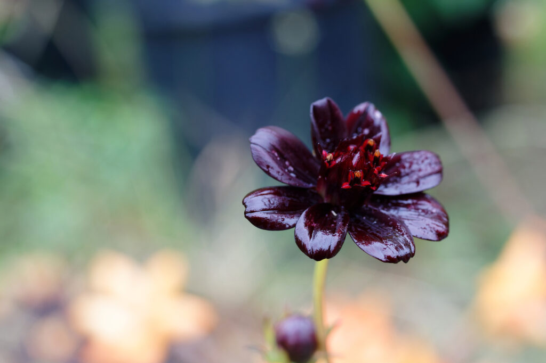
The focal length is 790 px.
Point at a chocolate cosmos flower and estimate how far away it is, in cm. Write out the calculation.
Location: (346, 186)
Opposite edges: (254, 159), (446, 213)
Size in the image = √((446 − 254)² + (213 − 159)²) = 199 px
Real size ≈ 4.0 cm
Depth = focal length × real size / size in the image = 790 × 4.0 / 199 = 15.9 cm
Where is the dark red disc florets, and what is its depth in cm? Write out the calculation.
Location: (351, 172)
Opposite edges: (324, 200), (377, 143)
Size in the image = √((377 − 324)² + (200 − 143)²) = 78 px
Real size ≈ 1.5 cm
Depth = focal length × real size / size in the image = 790 × 1.5 / 78 = 15.2 cm
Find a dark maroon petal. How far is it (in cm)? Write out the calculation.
Location: (278, 206)
Opposite edges: (245, 213), (320, 198)
Size in the image = √((320 − 245)² + (213 − 198)²) = 76 px
Real size ≈ 1.5 cm
Depth = focal length × real size / size in the image = 790 × 1.5 / 76 = 15.6 cm
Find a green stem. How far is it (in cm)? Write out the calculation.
Location: (319, 302)
Opposite edges: (319, 262), (327, 362)
Size in the image = √((327 − 319)² + (362 − 262)²) = 100 px
Real size ≈ 2.0 cm
Depth = focal length × real size / size in the image = 790 × 2.0 / 100 = 15.8 cm
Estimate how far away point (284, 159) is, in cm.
16.1
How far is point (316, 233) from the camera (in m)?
0.146
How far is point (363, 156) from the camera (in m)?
0.155
